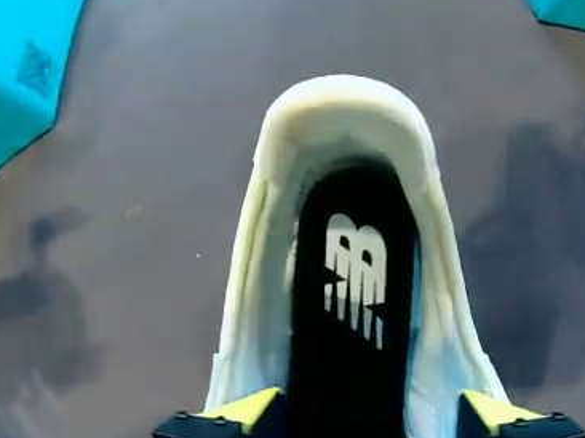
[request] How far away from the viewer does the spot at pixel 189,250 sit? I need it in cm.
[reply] About 19.9 cm.
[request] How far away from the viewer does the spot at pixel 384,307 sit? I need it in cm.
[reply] About 13.7 cm.
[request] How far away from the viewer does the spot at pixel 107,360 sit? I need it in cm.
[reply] About 19.8 cm.
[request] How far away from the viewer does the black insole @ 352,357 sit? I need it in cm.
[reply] About 13.7 cm.
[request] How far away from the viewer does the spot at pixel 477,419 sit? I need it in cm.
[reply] About 7.3 cm.
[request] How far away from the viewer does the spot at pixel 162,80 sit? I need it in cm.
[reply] About 21.9 cm.
